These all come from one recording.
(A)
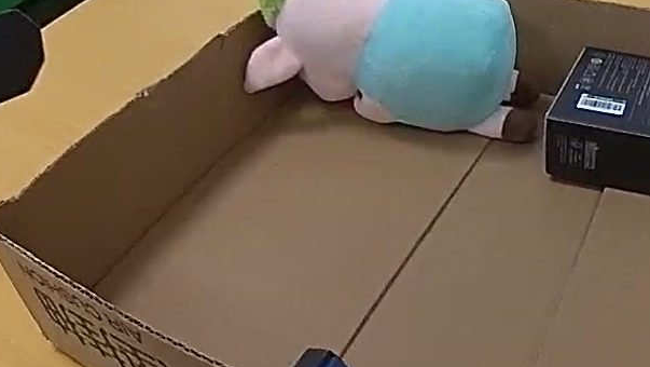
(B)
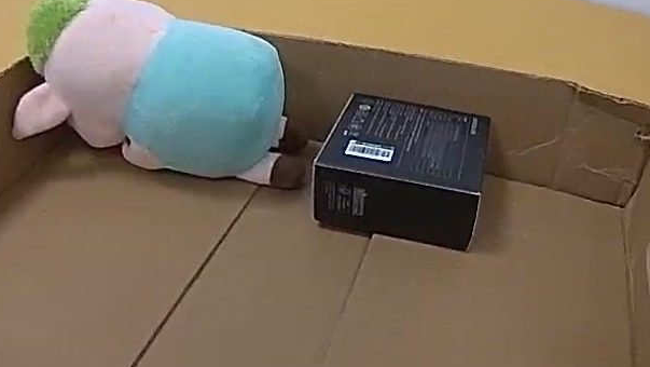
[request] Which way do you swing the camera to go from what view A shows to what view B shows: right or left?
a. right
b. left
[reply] a
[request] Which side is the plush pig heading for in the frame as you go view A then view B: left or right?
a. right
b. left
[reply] b
